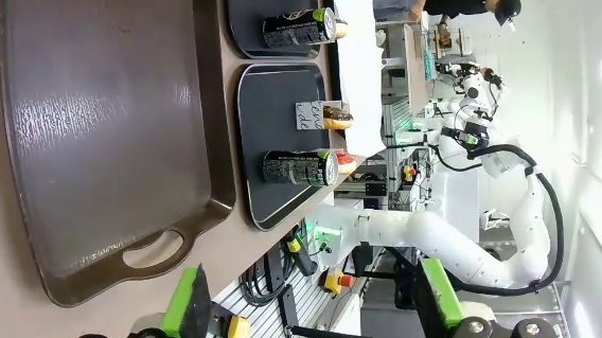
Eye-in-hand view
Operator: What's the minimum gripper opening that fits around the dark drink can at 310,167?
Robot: 5.1 cm
